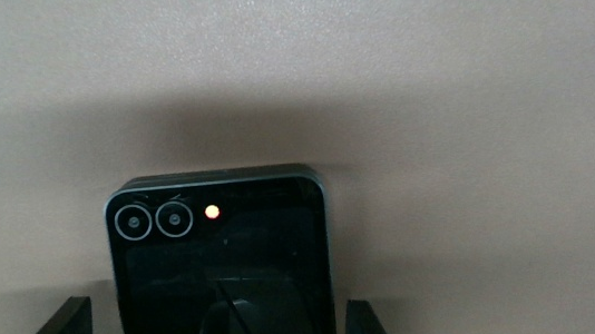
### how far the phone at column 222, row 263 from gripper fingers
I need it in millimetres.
42

